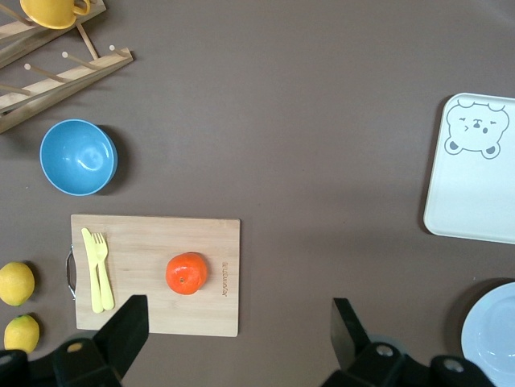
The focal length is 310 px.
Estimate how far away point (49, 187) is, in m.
0.61
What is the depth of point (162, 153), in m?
0.60
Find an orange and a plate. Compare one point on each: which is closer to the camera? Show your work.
Orange: pixel (187, 269), depth ≈ 55.3 cm
Plate: pixel (488, 326), depth ≈ 61.5 cm
Comparison: 55.3 < 61.5
Answer: orange
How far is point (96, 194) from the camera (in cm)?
61.1
